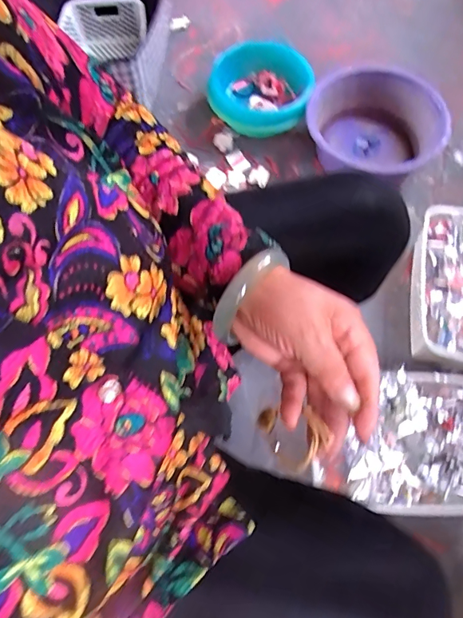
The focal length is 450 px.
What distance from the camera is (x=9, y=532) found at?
191mm

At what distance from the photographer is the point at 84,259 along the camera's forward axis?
22.6 centimetres

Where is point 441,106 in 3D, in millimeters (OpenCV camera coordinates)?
(457, -439, 971)

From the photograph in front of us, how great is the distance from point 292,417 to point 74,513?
14.2 cm

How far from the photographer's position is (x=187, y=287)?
0.349 m

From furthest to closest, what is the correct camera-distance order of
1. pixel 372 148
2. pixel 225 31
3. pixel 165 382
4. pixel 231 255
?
pixel 225 31, pixel 372 148, pixel 231 255, pixel 165 382

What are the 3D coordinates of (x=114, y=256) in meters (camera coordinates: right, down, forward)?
(-0.064, -0.029, 0.244)

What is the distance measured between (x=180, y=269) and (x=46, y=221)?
13.6cm

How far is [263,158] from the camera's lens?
103.0cm

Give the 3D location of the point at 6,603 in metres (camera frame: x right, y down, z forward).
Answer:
(-0.095, 0.124, 0.189)

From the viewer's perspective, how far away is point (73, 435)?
216 mm

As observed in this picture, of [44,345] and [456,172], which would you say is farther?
[456,172]

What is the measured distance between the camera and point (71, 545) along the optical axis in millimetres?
208

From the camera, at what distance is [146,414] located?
241 mm

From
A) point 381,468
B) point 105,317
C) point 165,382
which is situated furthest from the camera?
point 381,468

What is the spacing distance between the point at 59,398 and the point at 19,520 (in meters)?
0.054

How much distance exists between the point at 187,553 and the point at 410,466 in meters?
0.435

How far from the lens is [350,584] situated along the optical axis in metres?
0.369

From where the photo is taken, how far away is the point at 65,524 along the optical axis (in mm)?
207

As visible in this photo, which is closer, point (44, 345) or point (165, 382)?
point (44, 345)

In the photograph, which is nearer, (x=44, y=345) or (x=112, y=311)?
(x=44, y=345)

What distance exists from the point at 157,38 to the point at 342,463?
1.117 m

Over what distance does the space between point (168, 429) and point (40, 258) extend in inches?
4.46
